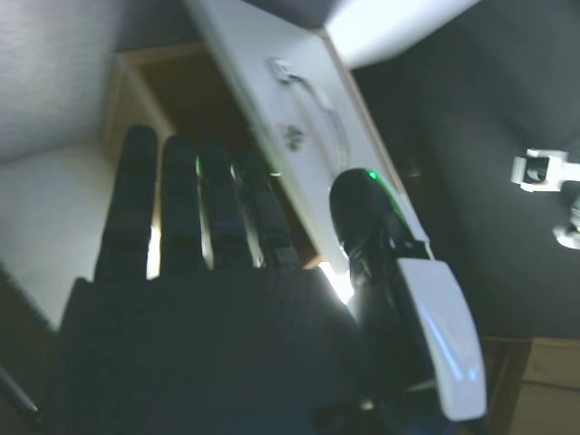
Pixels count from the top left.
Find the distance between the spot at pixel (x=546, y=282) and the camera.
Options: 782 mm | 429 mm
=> 782 mm
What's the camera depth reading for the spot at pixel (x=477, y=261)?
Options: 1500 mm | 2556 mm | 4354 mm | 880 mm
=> 880 mm
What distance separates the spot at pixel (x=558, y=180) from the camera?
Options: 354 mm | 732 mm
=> 354 mm
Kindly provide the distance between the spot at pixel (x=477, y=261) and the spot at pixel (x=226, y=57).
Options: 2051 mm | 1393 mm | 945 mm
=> 945 mm
